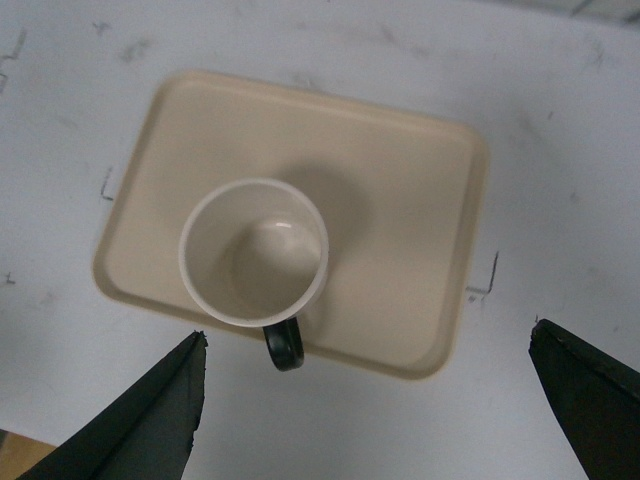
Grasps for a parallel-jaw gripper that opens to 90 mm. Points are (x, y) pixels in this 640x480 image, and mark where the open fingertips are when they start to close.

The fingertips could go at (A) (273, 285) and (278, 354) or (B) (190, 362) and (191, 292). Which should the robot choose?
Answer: A

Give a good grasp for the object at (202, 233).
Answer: [[282, 255], [360, 250]]

